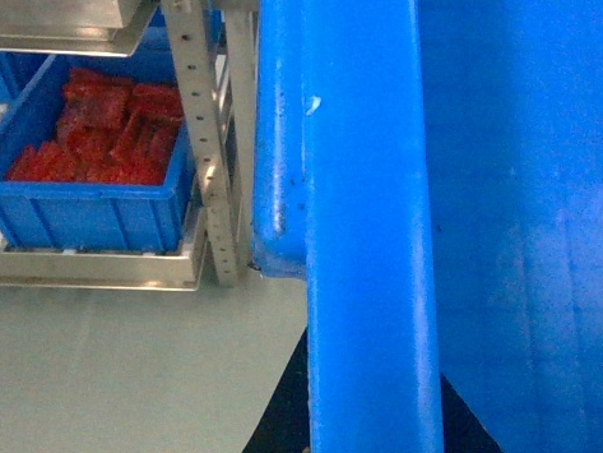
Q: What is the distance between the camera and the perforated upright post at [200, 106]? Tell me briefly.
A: Around 83.2 cm.
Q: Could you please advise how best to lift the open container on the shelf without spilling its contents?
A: Keep it level, supporting both sides.
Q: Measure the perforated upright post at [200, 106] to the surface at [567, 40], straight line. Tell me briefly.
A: 66.5 cm
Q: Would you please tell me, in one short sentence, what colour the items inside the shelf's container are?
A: They are red.
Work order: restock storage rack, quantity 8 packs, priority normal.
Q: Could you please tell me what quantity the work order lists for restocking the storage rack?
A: 8 packs
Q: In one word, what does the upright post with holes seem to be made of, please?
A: Metal
